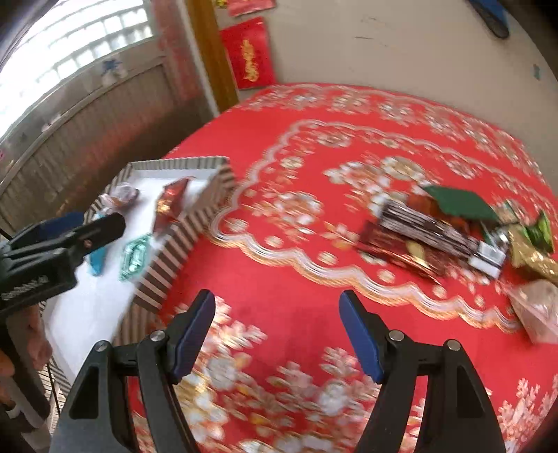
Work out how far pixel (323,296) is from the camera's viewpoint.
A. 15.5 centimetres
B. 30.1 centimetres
A

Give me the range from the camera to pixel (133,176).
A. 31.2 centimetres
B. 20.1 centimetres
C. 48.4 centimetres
A

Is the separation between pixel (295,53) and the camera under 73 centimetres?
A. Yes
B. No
A

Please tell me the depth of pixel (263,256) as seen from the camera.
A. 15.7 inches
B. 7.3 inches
B

